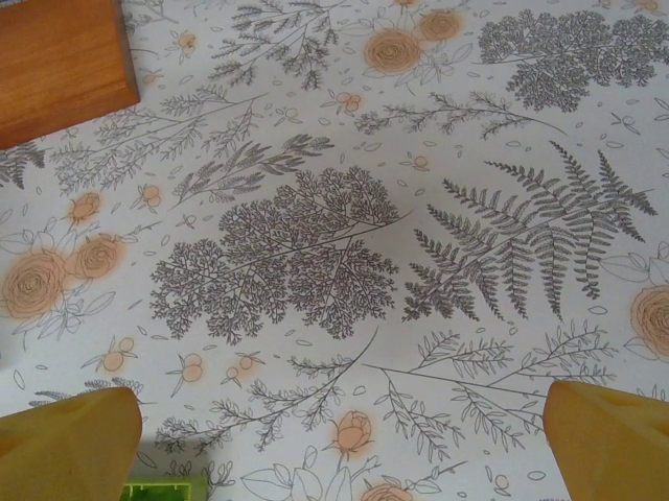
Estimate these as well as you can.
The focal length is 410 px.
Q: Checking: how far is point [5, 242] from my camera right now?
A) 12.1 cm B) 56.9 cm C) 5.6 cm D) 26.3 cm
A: D
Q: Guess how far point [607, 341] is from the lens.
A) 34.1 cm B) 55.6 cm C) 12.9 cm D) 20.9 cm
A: D
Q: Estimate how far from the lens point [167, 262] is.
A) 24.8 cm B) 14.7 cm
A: A
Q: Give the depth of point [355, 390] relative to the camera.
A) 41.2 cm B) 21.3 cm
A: B
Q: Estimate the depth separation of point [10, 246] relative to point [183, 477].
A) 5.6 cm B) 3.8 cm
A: A
